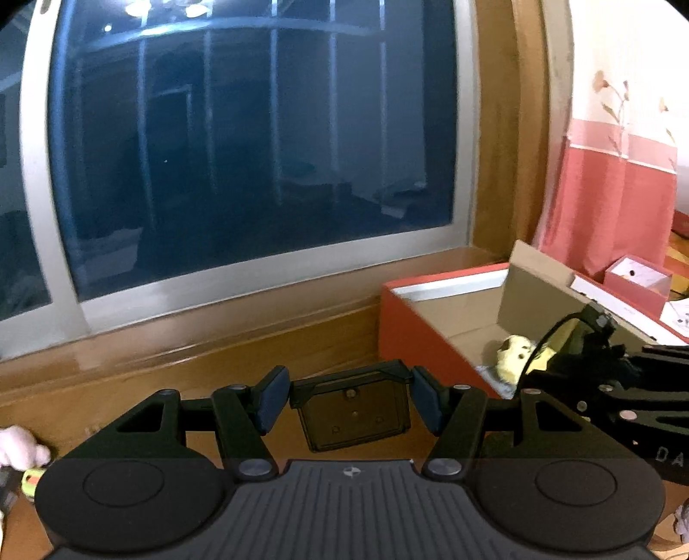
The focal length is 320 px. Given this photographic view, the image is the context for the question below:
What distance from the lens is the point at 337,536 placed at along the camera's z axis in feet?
0.127

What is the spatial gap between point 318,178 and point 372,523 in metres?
0.456

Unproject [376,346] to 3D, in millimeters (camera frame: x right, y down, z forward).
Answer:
(33, 76, 460)

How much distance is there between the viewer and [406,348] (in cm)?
37.8

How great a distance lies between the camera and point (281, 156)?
407 mm

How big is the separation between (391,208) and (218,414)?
19.27 inches

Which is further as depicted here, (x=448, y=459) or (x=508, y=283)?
(x=508, y=283)

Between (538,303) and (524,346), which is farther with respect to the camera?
(538,303)

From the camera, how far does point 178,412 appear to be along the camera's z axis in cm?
8.0

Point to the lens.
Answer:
(555, 344)

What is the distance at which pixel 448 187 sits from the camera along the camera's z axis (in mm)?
566

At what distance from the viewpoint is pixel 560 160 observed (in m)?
0.440

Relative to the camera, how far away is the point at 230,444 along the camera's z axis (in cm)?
6.7

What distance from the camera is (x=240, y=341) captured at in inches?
14.01

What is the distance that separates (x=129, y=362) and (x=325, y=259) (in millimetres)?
317

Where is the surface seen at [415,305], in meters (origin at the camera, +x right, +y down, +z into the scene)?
(0.087, 0.016, 0.450)

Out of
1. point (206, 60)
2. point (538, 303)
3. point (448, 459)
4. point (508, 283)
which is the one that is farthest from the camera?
point (508, 283)

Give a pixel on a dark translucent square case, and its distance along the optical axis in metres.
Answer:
(353,413), 0.136 metres

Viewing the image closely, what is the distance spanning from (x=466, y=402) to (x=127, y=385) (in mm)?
362
